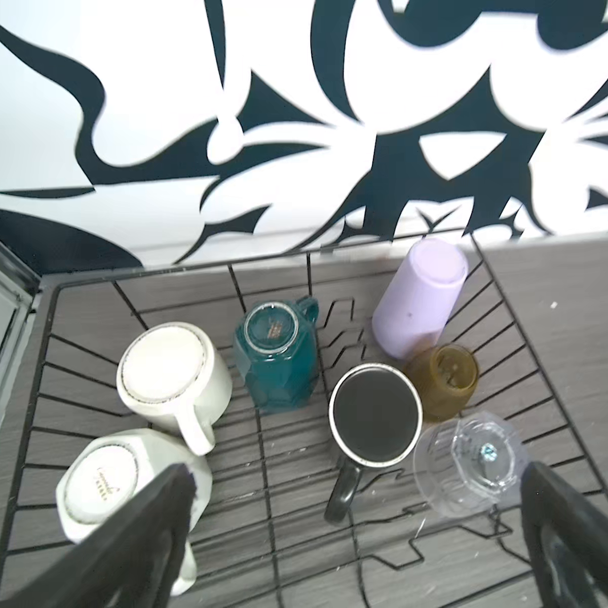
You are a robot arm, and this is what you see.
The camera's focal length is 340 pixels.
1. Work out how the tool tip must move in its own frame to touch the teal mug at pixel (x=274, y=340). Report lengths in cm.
left: 6.3, down: 7.5, forward: 17.6
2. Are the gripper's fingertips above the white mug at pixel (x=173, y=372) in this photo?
no
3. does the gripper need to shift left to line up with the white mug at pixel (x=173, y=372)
yes
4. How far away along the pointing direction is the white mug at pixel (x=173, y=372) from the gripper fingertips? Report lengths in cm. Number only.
17.1
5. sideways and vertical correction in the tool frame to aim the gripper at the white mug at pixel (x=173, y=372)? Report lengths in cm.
left: 15.3, down: 10.2
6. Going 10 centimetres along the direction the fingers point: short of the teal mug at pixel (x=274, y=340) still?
yes
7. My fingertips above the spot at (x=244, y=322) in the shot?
no
